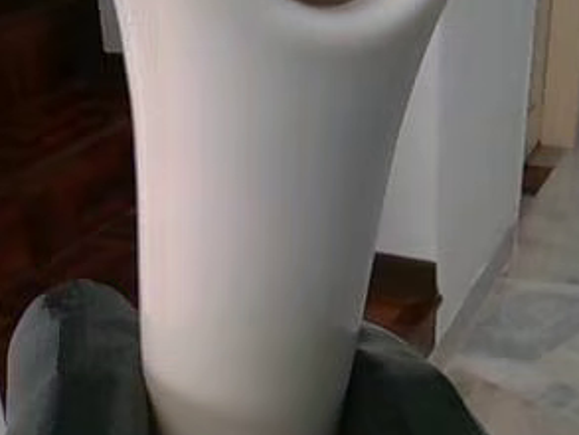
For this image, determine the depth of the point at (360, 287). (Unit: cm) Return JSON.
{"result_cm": 7.4}
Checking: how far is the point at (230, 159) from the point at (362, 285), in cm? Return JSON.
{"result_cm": 2.0}
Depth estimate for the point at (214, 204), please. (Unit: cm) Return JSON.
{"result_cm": 6.3}
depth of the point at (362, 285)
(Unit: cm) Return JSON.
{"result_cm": 7.4}
